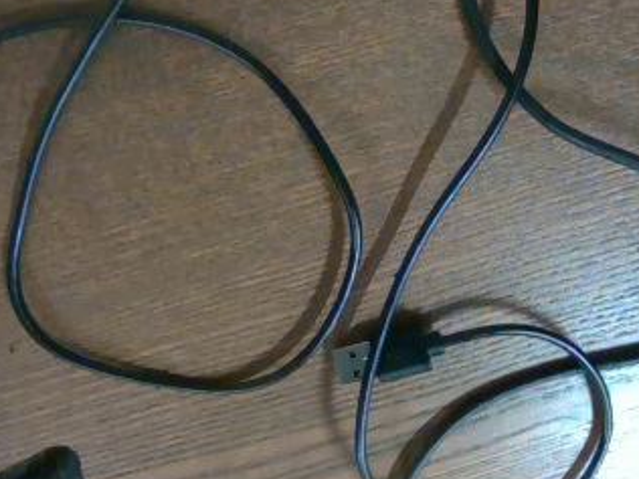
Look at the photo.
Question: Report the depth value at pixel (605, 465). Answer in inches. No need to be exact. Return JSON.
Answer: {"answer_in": 9}

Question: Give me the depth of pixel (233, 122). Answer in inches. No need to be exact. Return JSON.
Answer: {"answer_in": 8}

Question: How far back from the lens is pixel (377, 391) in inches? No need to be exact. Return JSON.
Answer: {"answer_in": 8}

